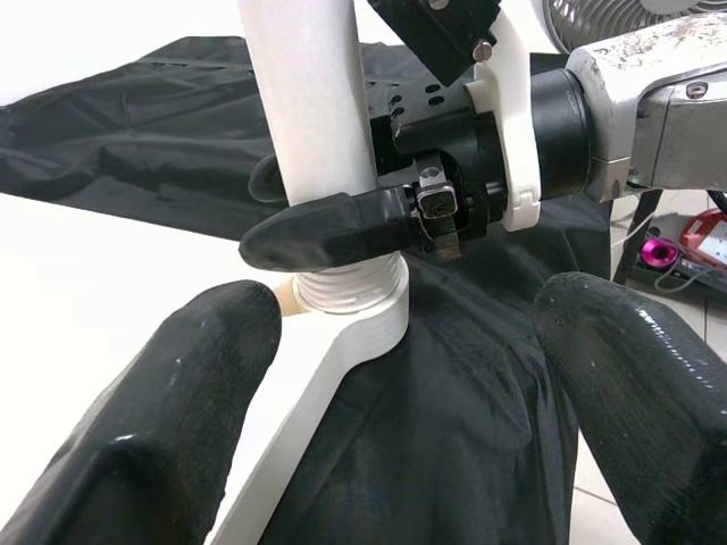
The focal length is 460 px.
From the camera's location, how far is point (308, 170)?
166 mm

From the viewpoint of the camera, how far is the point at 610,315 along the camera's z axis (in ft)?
0.242

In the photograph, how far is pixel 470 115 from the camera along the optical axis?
154 mm

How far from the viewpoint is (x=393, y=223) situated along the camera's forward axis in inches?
6.07

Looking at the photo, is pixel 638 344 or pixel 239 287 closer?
pixel 638 344

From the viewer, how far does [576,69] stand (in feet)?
0.534

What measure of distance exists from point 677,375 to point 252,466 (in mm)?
125

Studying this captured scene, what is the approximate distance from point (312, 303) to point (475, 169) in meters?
0.087

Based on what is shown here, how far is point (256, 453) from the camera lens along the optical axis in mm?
150

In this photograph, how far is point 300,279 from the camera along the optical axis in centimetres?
19.7

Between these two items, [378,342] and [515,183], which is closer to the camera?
[515,183]

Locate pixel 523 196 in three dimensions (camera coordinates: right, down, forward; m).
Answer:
(0.053, -0.024, 0.153)

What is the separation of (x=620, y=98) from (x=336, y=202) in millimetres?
98

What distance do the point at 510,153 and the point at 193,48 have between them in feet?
1.829

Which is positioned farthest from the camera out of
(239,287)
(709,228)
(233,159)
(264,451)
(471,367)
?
(709,228)

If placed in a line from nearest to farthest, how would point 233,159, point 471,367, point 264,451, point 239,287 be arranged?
point 239,287, point 264,451, point 471,367, point 233,159

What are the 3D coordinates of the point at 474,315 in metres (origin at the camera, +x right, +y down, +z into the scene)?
(0.051, 0.021, 0.216)

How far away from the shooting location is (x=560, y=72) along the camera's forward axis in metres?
0.165

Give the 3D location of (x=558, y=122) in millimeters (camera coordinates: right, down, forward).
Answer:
(66, -51, 157)

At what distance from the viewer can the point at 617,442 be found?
72mm

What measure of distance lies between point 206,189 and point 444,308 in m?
0.187

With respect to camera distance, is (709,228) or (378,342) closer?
(378,342)

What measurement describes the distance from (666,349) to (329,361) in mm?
132
